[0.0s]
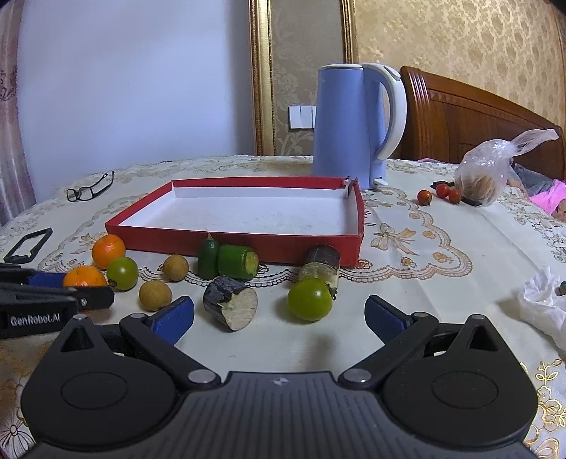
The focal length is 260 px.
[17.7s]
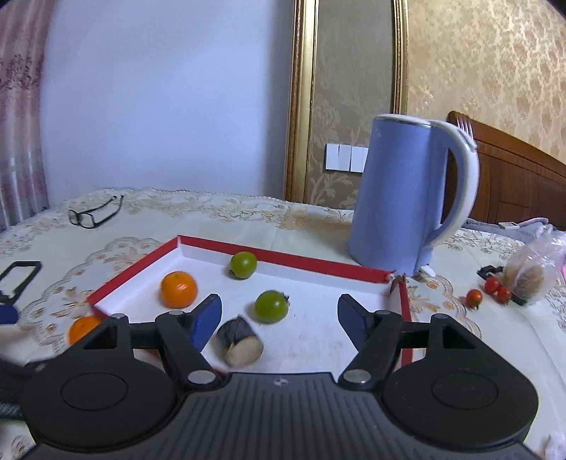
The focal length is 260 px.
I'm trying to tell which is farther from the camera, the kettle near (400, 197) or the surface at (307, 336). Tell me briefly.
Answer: The kettle near (400, 197) is the more distant one.
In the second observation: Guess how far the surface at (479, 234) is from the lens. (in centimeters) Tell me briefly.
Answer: I'd say 55.0 centimetres.
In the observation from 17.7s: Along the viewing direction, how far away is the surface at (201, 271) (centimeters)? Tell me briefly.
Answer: It's 35.5 centimetres away.
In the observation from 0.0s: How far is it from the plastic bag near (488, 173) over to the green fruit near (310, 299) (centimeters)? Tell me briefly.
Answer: Roughly 40.1 centimetres in a straight line.
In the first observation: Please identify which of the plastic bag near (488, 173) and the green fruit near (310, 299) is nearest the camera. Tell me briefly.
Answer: the green fruit
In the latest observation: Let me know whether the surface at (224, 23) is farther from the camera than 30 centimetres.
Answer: Yes.
